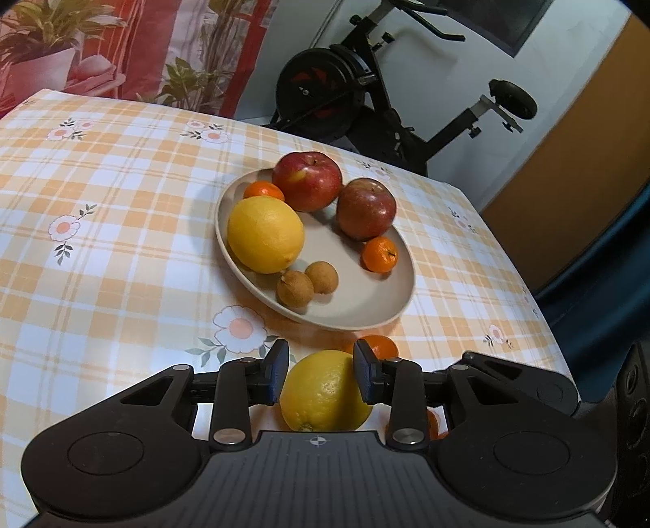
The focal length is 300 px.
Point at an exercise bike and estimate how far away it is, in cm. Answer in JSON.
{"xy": [323, 85], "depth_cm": 115.5}
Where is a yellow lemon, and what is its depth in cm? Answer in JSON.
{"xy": [265, 230], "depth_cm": 21.1}
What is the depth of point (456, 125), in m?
0.965
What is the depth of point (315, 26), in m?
1.177
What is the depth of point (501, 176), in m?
1.169
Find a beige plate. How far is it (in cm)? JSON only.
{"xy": [366, 299], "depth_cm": 27.6}
